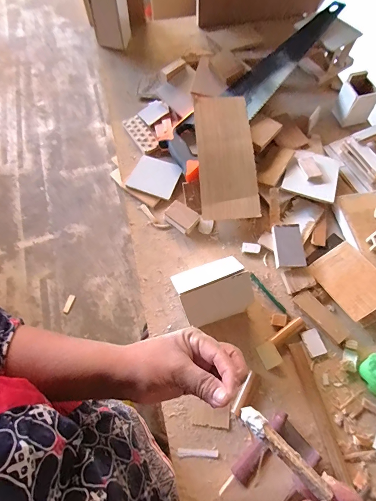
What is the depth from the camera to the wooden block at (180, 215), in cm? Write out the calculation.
Edge pixels: (167, 207), (195, 227)
Real size across the view ~ 6.1 cm
Apparent size = sqrt((195 - 167)**2 + (227 - 207)**2) = 34 px
Focal length ~ 310 px
Distance from the camera = focal length * real size / apparent size = 310 * 6.1 / 34 = 55.6 cm
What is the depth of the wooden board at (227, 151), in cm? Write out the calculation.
Edge pixels: (221, 97), (232, 220)
Real size across the view ~ 23.1 cm
Apparent size = sqrt((232 - 221)**2 + (220 - 97)**2) = 123 px
Distance from the camera = focal length * real size / apparent size = 310 * 23.1 / 123 = 58.2 cm
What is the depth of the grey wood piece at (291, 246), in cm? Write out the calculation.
Edge pixels: (289, 225), (289, 268)
Real size across the view ~ 7.2 cm
Apparent size = 268 - 225 = 43 px
Distance from the camera = focal length * real size / apparent size = 310 * 7.2 / 43 = 51.9 cm
